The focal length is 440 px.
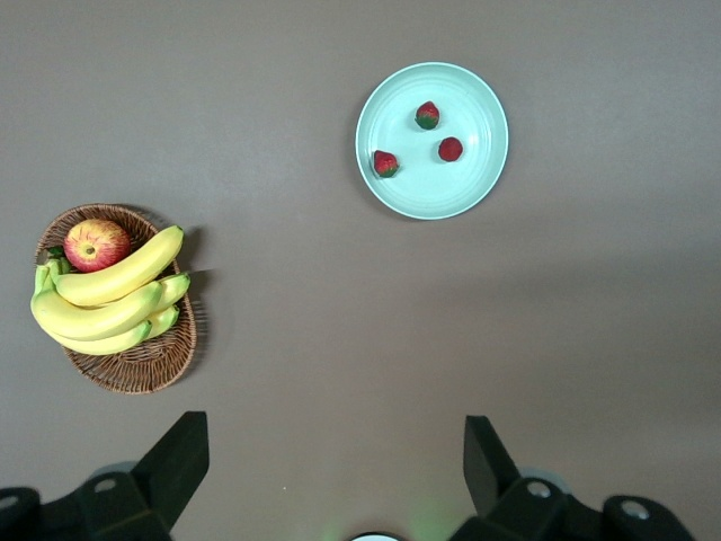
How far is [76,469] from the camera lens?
703 mm

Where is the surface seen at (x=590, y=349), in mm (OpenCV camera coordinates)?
(337, 111, 644)

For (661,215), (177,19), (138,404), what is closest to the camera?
(177,19)

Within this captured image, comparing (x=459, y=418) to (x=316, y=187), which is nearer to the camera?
(x=316, y=187)

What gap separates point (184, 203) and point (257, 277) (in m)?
0.146

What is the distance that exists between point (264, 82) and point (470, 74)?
0.886ft

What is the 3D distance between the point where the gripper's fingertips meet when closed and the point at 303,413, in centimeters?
53.9

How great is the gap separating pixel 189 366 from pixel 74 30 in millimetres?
485

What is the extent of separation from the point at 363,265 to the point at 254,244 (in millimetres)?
159

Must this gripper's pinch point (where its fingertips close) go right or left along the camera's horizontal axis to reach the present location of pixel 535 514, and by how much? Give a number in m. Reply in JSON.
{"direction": "right", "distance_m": 0.048}

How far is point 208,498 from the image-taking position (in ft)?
2.324

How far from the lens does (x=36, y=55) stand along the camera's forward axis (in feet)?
1.899

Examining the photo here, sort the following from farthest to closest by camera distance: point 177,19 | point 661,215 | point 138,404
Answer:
point 138,404 → point 661,215 → point 177,19

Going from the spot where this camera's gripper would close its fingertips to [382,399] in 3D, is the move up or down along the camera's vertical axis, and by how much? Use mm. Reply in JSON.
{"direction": "down", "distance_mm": 127}

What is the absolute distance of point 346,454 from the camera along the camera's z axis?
687 millimetres

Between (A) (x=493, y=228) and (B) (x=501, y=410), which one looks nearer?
(A) (x=493, y=228)

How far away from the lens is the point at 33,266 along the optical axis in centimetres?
63.7

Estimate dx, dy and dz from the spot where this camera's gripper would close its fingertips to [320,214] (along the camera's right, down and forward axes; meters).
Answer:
(-0.051, -0.147, 0.450)

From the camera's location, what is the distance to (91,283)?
55.1 cm

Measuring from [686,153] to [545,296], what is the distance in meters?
0.267

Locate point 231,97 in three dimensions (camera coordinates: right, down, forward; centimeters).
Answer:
(-17.8, -23.9, 58.5)

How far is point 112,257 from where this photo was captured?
1.866ft

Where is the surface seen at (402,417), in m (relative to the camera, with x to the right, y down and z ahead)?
(0.060, 0.219, 0.672)

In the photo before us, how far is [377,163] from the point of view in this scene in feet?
1.868

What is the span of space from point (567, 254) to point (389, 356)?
29.5 cm

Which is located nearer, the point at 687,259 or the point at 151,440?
the point at 687,259

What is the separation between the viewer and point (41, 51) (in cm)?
57.8
